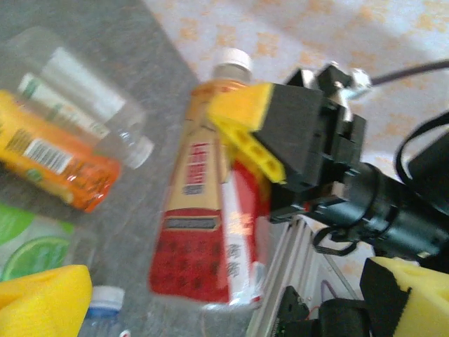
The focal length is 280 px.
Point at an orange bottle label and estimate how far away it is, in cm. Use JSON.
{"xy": [43, 154], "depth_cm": 24.3}
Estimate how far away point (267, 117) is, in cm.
15.6
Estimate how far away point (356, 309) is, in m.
0.369
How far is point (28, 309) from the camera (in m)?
0.068
